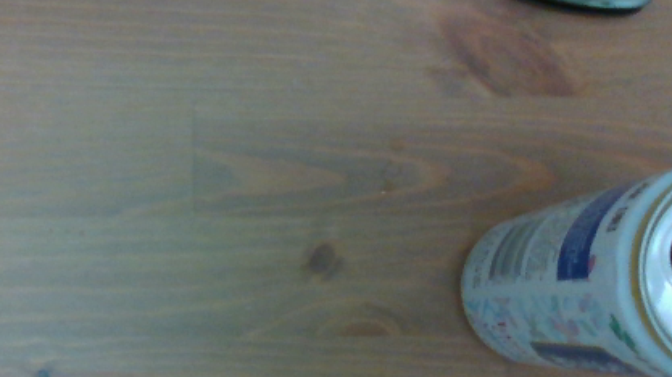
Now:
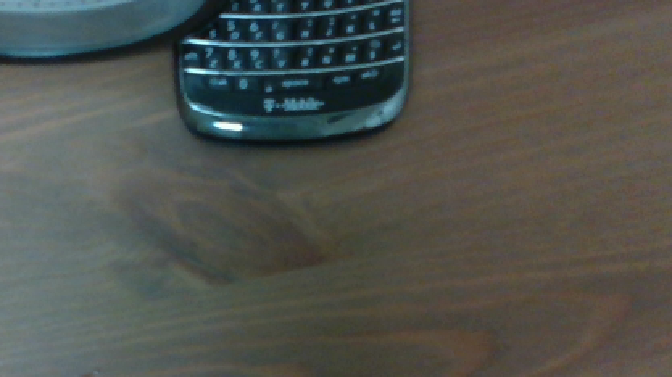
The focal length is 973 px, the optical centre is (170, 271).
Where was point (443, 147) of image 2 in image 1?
[668, 36]
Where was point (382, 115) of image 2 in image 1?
[638, 0]
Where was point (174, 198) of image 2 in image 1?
[480, 32]
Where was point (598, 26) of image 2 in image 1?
out of view
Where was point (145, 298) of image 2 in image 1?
[446, 95]
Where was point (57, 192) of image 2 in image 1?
[401, 12]
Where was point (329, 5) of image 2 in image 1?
out of view
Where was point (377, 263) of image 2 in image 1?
[610, 104]
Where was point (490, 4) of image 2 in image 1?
out of view
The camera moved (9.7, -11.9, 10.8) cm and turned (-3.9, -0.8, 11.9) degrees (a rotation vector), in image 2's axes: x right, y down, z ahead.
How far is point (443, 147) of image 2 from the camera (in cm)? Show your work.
In image 1: (668, 36)
Lens distortion: too large to triangulate
Depth by eye ≈ 25.5 cm
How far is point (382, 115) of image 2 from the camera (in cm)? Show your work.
In image 1: (638, 0)
Lens distortion: small
Corrected for the turn = (638, 0) rotated by (3.9, 0.8, -11.9) degrees = (592, -170)
Shift in y = -170 - 115 = -285 px
Pixels from centre = -170 - 271 = -441 px
Depth = (focal length · move down - pixels from centre · move ahead) / shift = (973 · (-11.9) - (-441) · 10.8) / (-285) = (-11578.7 - (-4762.8)) / (-285) = -6815.9 / (-285) = 23.9 cm
